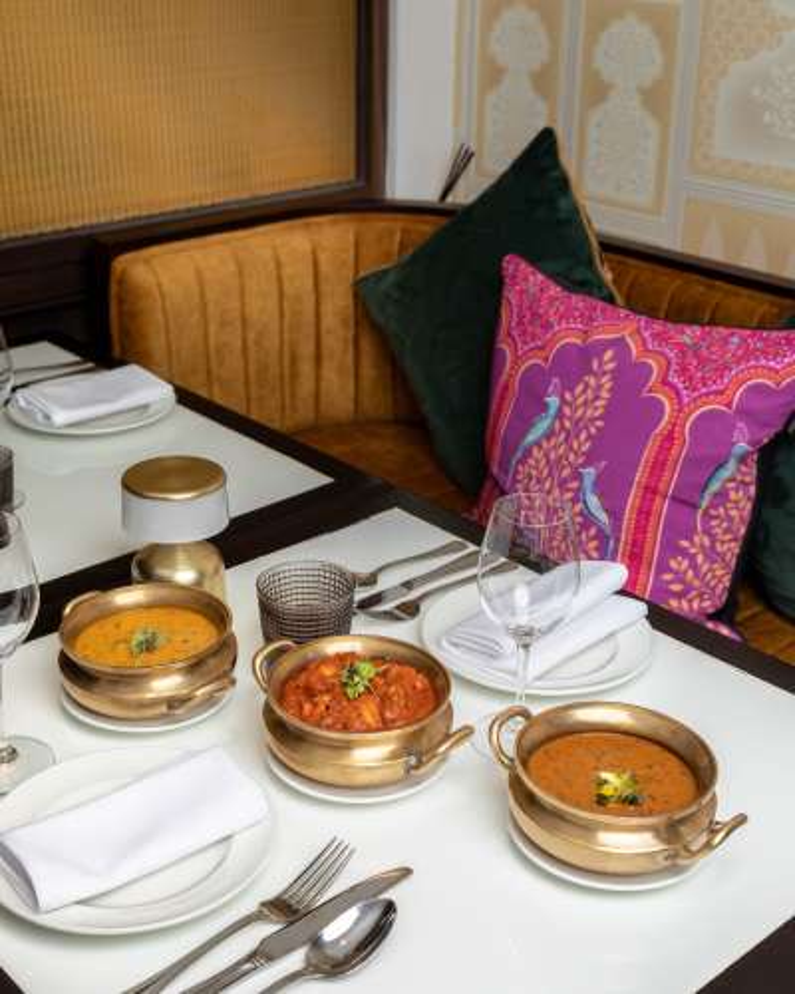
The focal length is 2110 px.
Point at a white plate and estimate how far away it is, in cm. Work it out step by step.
Pixel: (563, 678)
Opposite edges: (422, 635), (644, 668)
Size in pixels = √((644 − 422)² + (668 − 635)²) = 224 px
Real size ≈ 19.1 cm
Depth = focal length × real size / size in pixels = 2110 × 19.1 / 224 = 179.9 cm
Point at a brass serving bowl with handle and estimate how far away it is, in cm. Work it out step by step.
Pixel: (601, 826)
Opposite edges: (491, 748), (726, 837)
Size in pixels = √((726 − 491)² + (837 − 748)²) = 251 px
Real size ≈ 18.0 cm
Depth = focal length × real size / size in pixels = 2110 × 18.0 / 251 = 151.3 cm
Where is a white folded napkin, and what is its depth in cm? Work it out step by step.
Pixel: (561, 639)
Opposite edges: (460, 659), (640, 601)
Size in pixels = √((640 − 460)² + (659 − 601)²) = 189 px
Real size ≈ 16.1 cm
Depth = focal length × real size / size in pixels = 2110 × 16.1 / 189 = 179.7 cm
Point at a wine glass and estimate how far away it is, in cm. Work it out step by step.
Pixel: (533, 583)
Opposite edges: (513, 736), (535, 492)
Size in pixels = √((535 − 513)² + (736 − 492)²) = 245 px
Real size ≈ 19.8 cm
Depth = focal length × real size / size in pixels = 2110 × 19.8 / 245 = 170.5 cm
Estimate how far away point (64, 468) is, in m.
2.190
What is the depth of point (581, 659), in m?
1.795
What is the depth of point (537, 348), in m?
2.412
